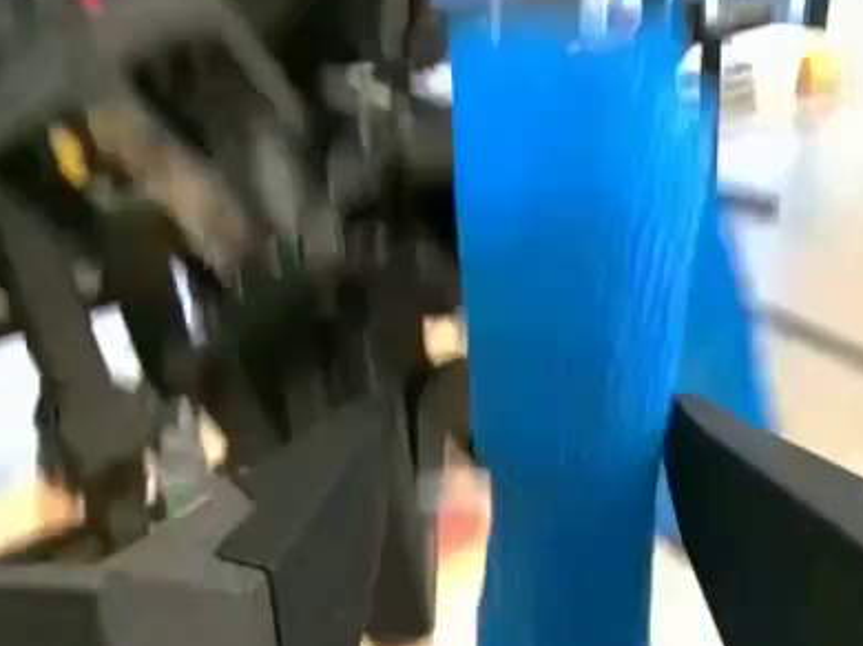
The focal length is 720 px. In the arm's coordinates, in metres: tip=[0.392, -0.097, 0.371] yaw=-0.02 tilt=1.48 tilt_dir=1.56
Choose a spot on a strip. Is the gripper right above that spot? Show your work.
Strip: at (574, 344)
Going straight down, the gripper lands at: (532, 421)
Offset right in the image: about 0.005 m
Offset up in the image: about -0.012 m (as if seen from straight overhead; perspective puts the point's pixel above the landing spot)
Image right, in the arm's axes = (cos(yaw), sin(yaw)) = (cos(-0.02), sin(-0.02)) = (1.000, -0.020)
Image up, in the arm's axes = (-sin(yaw), cos(yaw)) = (0.020, 1.000)
Move = offset right * image right + offset up * image up = 0.005 * (1.000, -0.020) + (-0.012) * (0.020, 1.000) = (0.005, -0.012) m
Goal = tip + move = (0.392, -0.097) + (0.005, -0.012) = (0.397, -0.109) m
Length of the move = sqrt(0.005^2 + (-0.012)^2) = 0.013 m
Lined up (within 0.02 m)? 0.013 < 0.02, so yes
